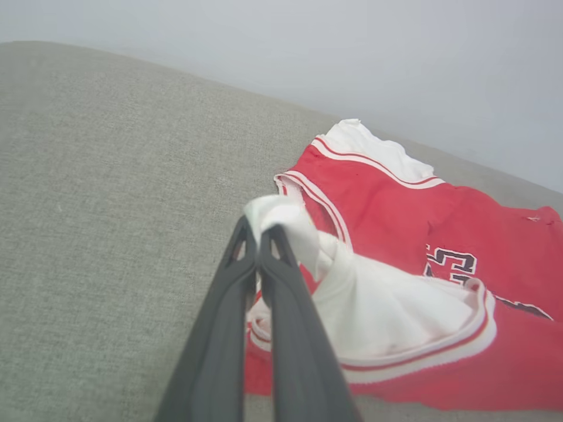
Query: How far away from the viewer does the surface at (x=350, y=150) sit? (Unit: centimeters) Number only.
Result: 33.8
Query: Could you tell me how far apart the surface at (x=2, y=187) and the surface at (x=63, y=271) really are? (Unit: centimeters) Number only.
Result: 8.9
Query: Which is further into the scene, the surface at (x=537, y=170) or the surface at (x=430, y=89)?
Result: surface at (x=537, y=170)
